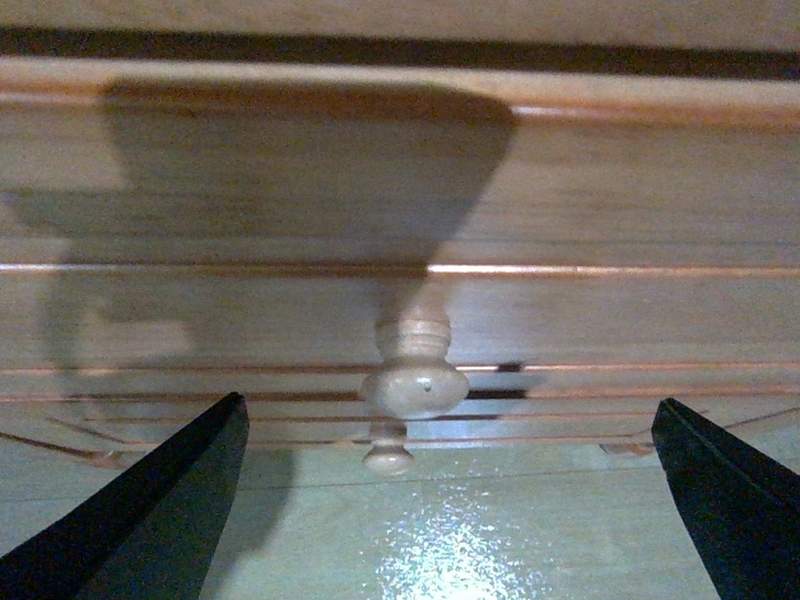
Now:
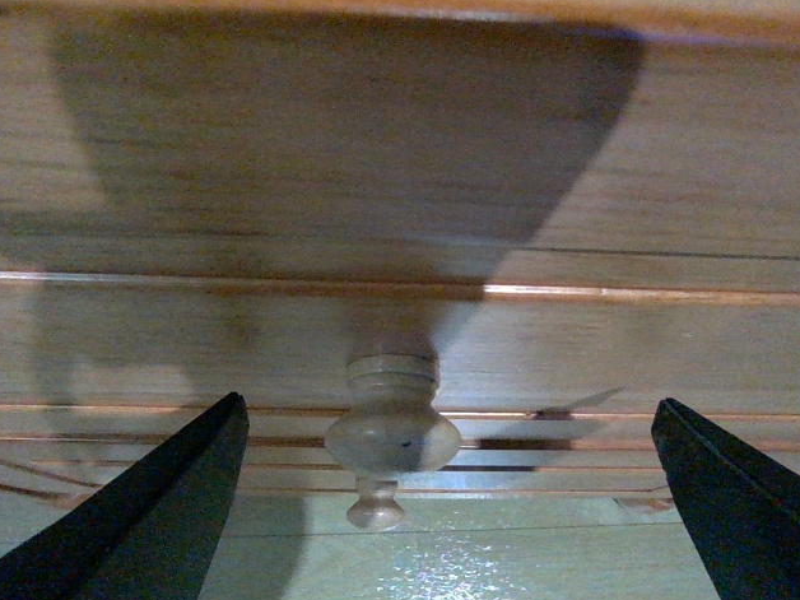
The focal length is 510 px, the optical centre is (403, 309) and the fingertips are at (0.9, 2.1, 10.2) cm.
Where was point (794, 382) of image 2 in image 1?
[739, 336]
